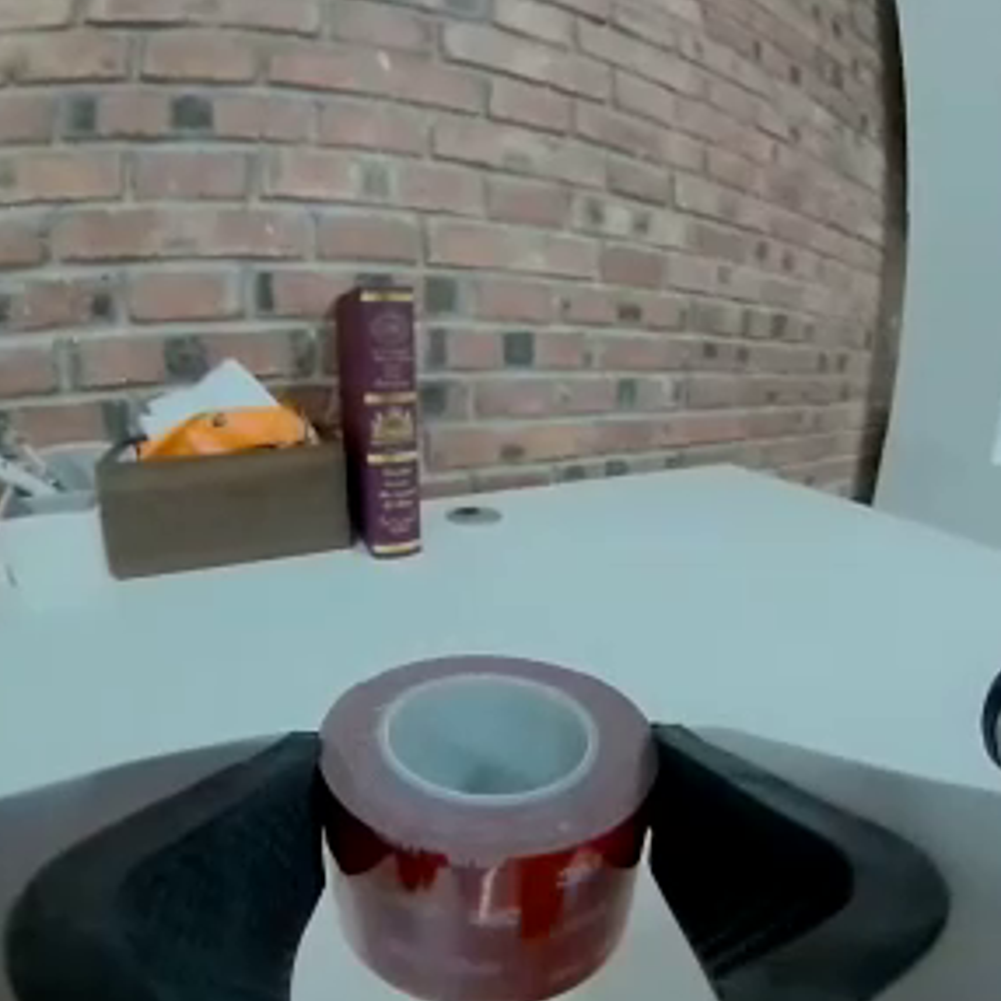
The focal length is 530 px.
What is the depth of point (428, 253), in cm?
51.0
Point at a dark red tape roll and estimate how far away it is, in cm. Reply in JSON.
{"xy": [488, 831], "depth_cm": 7.0}
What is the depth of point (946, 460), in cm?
93.3
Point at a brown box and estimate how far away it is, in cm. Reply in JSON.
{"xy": [222, 502], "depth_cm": 35.9}
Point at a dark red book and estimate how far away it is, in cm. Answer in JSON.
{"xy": [379, 418], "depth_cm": 37.5}
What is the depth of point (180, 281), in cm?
40.7
